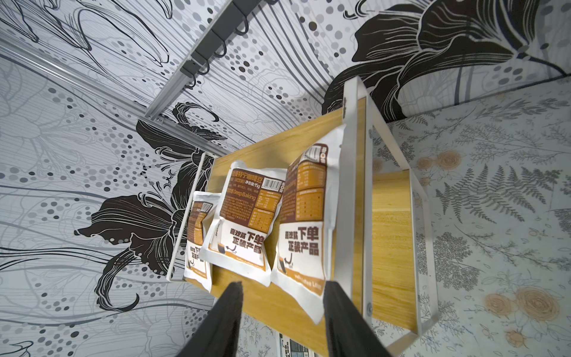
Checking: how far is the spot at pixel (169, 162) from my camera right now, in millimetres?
787 millimetres
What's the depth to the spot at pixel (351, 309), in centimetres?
7 centimetres
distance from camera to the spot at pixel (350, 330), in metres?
0.07 metres
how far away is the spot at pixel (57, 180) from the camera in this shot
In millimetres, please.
570 millimetres
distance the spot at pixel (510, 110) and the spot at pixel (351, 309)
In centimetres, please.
52 centimetres
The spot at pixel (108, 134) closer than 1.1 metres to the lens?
yes
